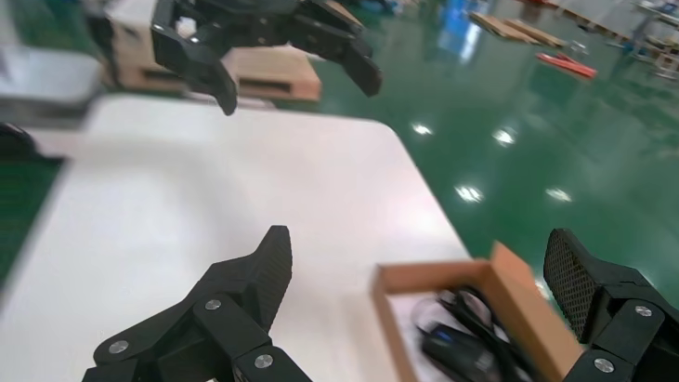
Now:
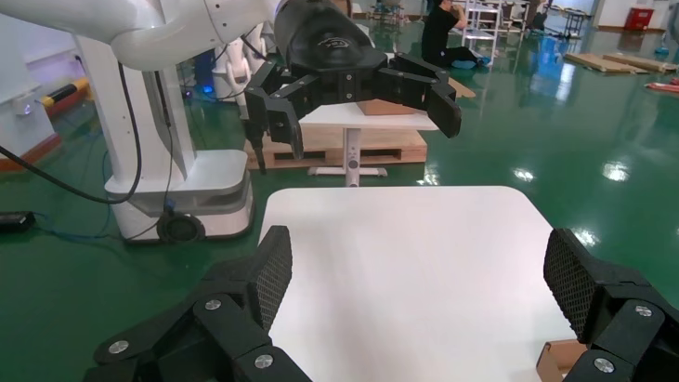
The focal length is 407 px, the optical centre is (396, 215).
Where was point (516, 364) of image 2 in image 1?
[353, 291]
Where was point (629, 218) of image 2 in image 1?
[504, 176]
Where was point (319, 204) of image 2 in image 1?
[163, 118]
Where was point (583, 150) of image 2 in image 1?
[474, 108]
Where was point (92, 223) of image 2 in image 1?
out of view
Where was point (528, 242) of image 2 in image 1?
[389, 177]
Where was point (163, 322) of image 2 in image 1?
on the gripper
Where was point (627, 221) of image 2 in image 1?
[502, 179]
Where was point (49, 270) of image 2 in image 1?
out of view
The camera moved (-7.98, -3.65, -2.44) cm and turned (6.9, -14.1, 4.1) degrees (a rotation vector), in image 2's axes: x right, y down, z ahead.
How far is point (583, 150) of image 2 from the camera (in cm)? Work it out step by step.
Match in image 1: (474, 108)
Lens distortion: small
Without the rotation = (474, 108) rotated by (-6.9, 14.1, -4.1) degrees = (575, 144)
Parallax in x = 575 - 583 = -8 px, too small to triangulate
Depth by eye ≈ 304.0 cm
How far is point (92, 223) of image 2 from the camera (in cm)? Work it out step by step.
Match in image 1: out of view, so can't triangulate
Depth by eye ≈ 206.4 cm
